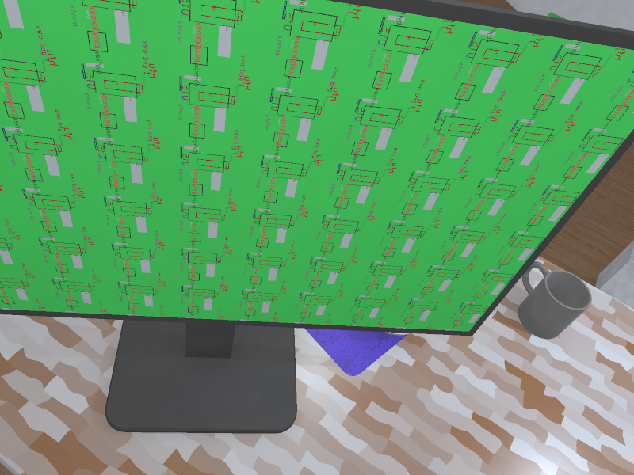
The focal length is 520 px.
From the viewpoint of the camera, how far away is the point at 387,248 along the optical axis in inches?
19.20

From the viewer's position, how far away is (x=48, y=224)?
1.428 feet

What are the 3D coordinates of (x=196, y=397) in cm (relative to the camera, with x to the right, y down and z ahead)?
(-14.2, 18.8, 61.9)

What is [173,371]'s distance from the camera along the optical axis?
633mm

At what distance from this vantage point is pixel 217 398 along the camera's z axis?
62.2 centimetres

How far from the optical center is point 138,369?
0.626m

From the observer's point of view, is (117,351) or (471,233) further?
(117,351)

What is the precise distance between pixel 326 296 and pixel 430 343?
263 millimetres

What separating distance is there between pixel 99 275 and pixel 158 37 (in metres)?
0.262

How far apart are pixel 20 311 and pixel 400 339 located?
0.470m

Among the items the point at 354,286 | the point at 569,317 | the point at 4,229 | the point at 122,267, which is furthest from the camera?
the point at 569,317

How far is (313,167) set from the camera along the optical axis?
0.403 metres

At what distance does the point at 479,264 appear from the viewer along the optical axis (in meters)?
0.516

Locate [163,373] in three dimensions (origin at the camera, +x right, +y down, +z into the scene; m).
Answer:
(-0.184, 0.163, 0.629)

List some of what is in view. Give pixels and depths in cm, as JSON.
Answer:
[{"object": "monitor", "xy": [286, 178], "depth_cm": 41.1}, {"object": "mug", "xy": [546, 308], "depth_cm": 74.5}]

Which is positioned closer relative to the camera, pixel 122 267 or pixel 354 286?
pixel 122 267

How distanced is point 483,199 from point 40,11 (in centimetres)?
34.6

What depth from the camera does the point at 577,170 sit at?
16.64 inches
